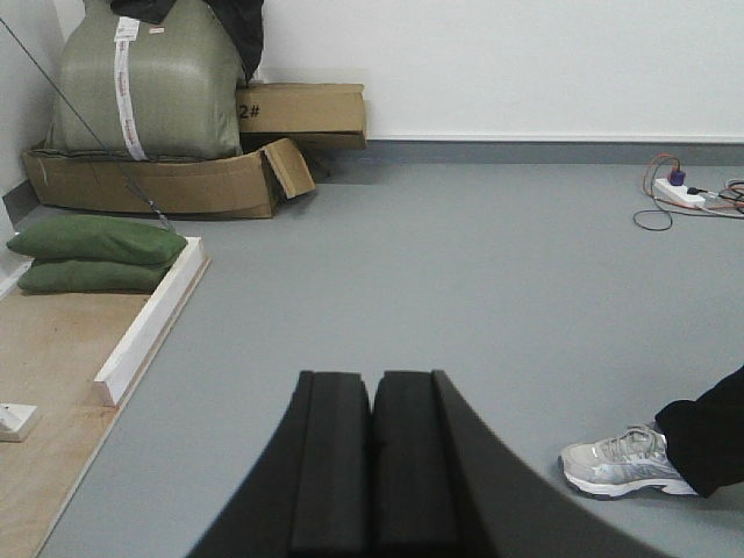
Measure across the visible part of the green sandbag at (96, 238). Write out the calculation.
Physical span ≈ 13.1 cm
Endpoints: (96, 258), (98, 215)
Apparent span = √((98 - 96)² + (258 - 215)²) = 43 px
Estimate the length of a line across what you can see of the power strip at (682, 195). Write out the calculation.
Physical span ≈ 18.8 cm
Endpoints: (654, 185), (703, 203)
Apparent span = √((703 - 654)² + (203 - 185)²) = 52 px
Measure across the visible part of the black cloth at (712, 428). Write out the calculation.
Physical span ≈ 17.0 cm
Endpoints: (699, 397), (736, 483)
Apparent span = √((736 - 699)² + (483 - 397)²) = 94 px
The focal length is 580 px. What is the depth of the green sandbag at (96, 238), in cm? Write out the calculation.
Distance = focal length · physical span / apparent span = 580 · 13.1 / 43 = 176.7 cm
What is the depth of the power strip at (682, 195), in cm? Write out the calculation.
Distance = focal length · physical span / apparent span = 580 · 18.8 / 52 = 209.7 cm
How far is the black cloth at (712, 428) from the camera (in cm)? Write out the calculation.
Distance = focal length · physical span / apparent span = 580 · 17.0 / 94 = 104.9 cm
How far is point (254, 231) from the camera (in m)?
2.06
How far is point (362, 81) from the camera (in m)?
2.40
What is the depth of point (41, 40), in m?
2.28
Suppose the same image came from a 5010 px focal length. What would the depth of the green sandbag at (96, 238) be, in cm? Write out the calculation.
Distance = focal length · physical span / apparent span = 5010 · 13.1 / 43 = 1526.3 cm
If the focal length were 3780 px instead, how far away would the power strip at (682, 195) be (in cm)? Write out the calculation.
Distance = focal length · physical span / apparent span = 3780 · 18.8 / 52 = 1366.6 cm
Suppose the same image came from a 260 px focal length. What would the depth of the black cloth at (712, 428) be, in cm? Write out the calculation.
Distance = focal length · physical span / apparent span = 260 · 17.0 / 94 = 47.0 cm
